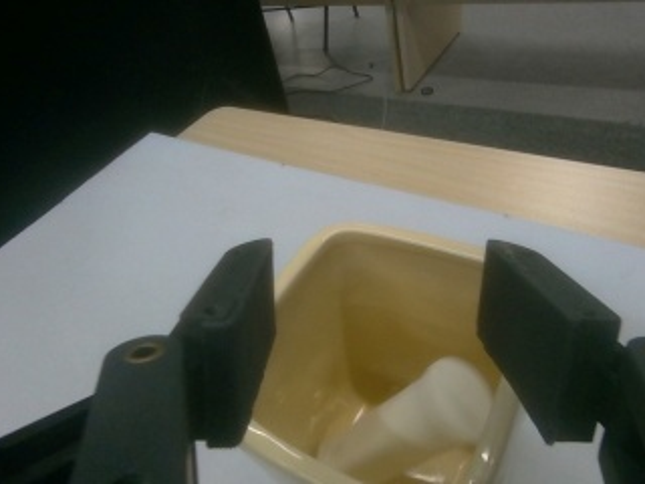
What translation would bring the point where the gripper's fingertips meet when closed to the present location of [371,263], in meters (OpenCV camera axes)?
(0.006, 0.001, 0.054)

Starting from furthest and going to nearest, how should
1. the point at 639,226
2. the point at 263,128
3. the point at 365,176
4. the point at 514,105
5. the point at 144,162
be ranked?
the point at 514,105
the point at 263,128
the point at 144,162
the point at 365,176
the point at 639,226

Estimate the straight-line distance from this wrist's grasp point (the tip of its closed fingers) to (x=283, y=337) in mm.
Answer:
61

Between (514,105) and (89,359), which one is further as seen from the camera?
(514,105)

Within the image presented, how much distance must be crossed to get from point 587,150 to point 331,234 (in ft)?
4.802

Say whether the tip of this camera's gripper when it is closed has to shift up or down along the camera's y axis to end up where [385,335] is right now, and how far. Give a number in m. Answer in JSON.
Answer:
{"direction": "down", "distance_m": 0.035}

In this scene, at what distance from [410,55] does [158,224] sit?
1.542m

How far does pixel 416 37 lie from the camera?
1.669 meters

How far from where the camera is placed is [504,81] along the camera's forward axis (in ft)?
5.508

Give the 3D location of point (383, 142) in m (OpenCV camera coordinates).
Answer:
(0.060, -0.097, 0.423)

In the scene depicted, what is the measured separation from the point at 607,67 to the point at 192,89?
4.942ft

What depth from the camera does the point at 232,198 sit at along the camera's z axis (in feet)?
1.239

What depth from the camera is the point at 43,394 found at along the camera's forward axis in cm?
28.1

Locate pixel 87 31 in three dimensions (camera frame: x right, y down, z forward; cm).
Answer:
(-48.7, -43.8, 92.2)

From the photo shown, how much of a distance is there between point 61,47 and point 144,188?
0.685 meters

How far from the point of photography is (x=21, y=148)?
0.882 meters

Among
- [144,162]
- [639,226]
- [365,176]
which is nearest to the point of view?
[639,226]

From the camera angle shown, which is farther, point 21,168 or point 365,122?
point 365,122

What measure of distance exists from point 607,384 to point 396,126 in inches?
64.41

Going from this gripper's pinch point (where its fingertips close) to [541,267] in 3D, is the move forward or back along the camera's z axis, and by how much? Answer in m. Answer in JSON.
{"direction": "back", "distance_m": 0.029}

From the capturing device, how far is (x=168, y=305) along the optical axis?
0.309 meters

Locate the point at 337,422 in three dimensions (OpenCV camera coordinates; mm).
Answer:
(8, 89, 215)

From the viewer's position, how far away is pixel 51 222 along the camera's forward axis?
0.413m

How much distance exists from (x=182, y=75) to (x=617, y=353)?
119.8cm

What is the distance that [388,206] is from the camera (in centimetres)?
32.8

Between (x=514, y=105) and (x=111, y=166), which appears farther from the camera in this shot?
(x=514, y=105)

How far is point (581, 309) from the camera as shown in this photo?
6.8 cm
